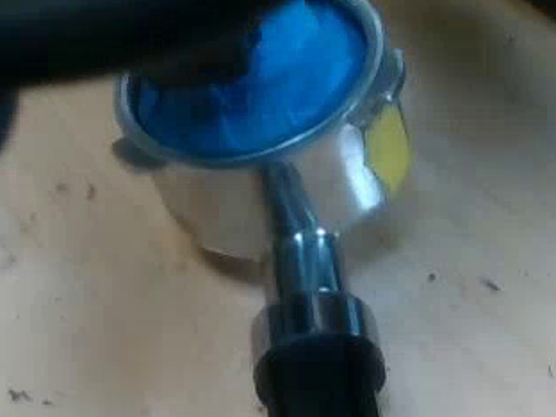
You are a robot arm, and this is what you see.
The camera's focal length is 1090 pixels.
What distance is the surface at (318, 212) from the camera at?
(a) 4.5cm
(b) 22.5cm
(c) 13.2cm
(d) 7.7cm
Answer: b
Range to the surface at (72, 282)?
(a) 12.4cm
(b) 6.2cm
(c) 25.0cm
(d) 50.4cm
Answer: c
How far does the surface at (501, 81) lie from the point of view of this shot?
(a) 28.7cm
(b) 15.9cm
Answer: a
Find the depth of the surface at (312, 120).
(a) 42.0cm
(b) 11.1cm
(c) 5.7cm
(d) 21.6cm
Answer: d
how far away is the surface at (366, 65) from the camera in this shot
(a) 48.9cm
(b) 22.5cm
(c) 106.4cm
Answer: b
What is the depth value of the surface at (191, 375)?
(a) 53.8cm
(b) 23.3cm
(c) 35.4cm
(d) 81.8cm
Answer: b
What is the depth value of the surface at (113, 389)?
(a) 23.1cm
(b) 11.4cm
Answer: a
